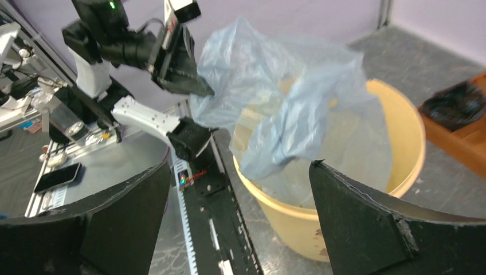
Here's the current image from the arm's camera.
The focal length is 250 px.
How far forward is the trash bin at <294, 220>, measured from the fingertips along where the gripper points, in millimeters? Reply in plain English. For the fingertips to be even with the trash bin at <294, 220>, the arm must advance 23 millimeters.
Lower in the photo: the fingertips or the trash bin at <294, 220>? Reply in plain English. The trash bin at <294, 220> is lower in the photo.
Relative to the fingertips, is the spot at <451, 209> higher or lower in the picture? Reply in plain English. In the picture, the spot at <451, 209> appears lower than the fingertips.
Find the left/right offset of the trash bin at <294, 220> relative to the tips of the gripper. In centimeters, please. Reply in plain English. The lateral move that lines the hand up with the trash bin at <294, 220> is 6.1 centimeters to the right.
